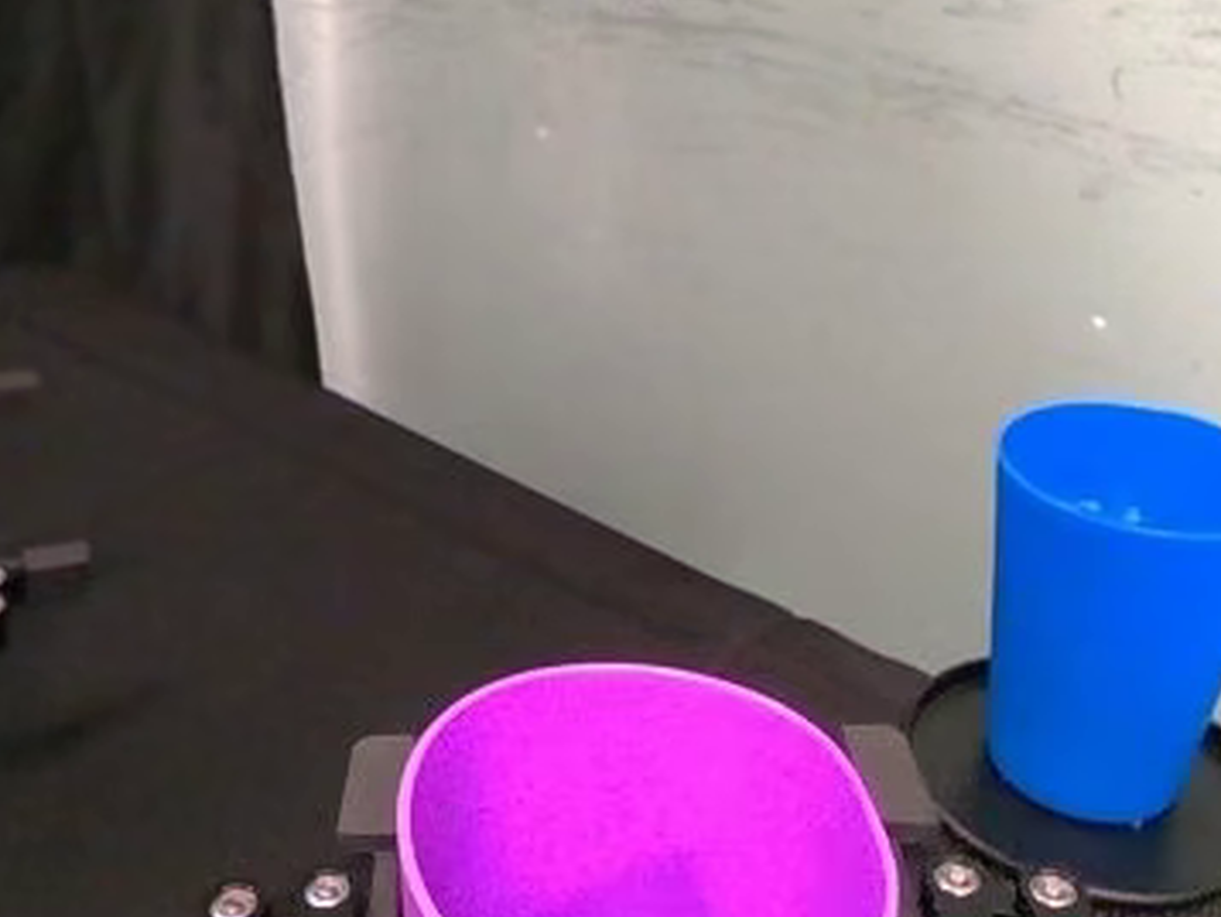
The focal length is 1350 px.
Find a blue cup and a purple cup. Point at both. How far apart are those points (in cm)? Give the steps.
Blue cup: pixel (1123, 484), depth ≈ 32.4 cm
Purple cup: pixel (651, 870), depth ≈ 16.5 cm
Offset in the image plane ≈ 13.2 cm
Depth offset = 32.4 − 16.5 = 15.9 cm
Straight-line distance = √(offset in the image plane² + depth offset²) = √(13.2² + 15.9²) = 20.7 cm
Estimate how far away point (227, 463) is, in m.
0.654
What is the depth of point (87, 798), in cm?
43.7
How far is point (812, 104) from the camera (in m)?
0.813
